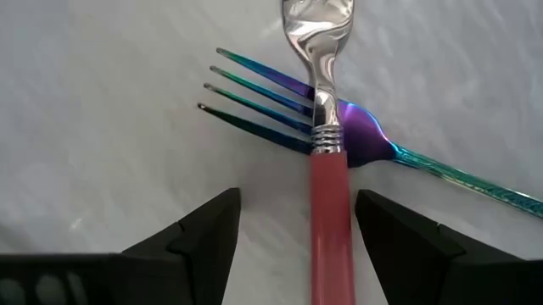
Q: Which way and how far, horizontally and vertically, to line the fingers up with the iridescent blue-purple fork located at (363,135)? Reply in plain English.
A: Centering the claw on the iridescent blue-purple fork located at (363,135) means moving it 2.2 centimeters right and 2.6 centimeters up.
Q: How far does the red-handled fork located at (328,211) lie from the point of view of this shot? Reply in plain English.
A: Looking through the camera, the red-handled fork located at (328,211) is about 9.8 centimeters away.
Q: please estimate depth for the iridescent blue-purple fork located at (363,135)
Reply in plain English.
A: The iridescent blue-purple fork located at (363,135) has a depth from the camera of 10.3 centimeters.
